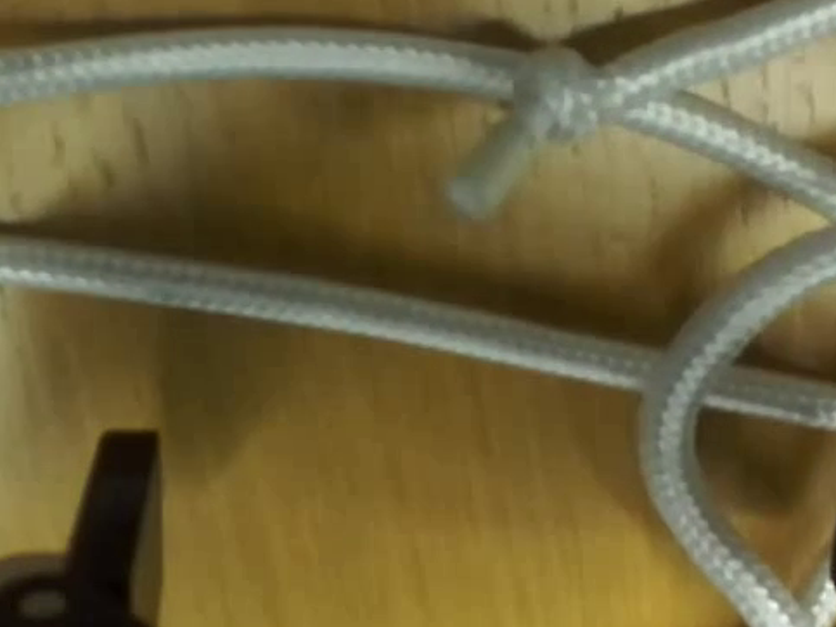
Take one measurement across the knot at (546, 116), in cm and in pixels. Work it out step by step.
Physical size ≈ 2.3 cm
Edge pixels: (485, 217), (582, 58)
Apparent size = √((582 − 485)² + (217 − 58)²) = 186 px
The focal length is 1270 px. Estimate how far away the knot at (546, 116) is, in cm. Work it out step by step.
Distance = focal length × physical size ÷ apparent size = 1270 × 2.3 ÷ 186 = 15.7 cm
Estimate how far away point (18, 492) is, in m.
0.176
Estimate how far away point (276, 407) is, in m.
0.172
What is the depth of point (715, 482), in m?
0.175
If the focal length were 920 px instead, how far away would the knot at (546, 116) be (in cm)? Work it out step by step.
Distance = focal length × physical size ÷ apparent size = 920 × 2.3 ÷ 186 = 11.4 cm
